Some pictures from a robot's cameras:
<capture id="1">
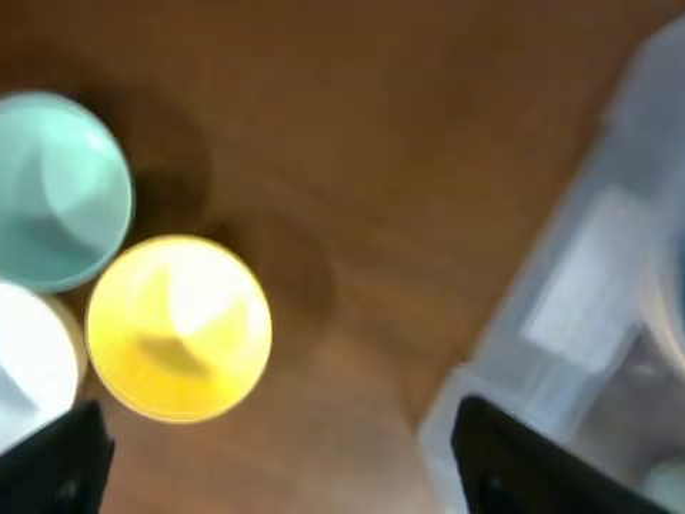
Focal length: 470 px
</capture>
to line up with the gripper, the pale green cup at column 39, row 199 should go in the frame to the right.
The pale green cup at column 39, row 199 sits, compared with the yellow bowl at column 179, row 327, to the left in the photo.
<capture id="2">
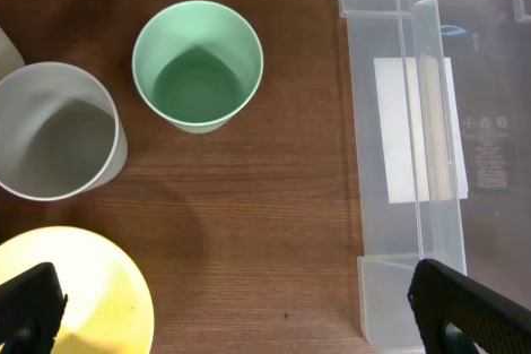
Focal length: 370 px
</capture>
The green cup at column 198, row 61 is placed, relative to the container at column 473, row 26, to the left in this shot.
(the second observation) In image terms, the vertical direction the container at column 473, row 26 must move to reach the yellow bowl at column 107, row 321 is down.
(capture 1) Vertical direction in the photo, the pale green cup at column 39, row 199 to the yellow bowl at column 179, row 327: down.
